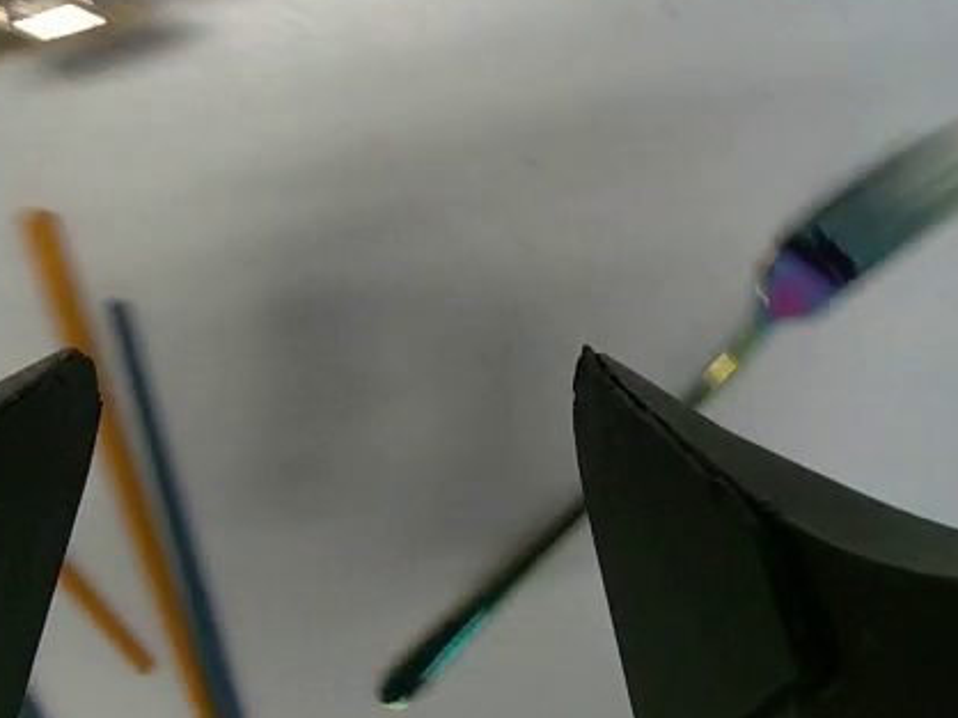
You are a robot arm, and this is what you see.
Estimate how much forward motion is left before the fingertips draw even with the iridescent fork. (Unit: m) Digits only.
0.080
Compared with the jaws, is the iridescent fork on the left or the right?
right
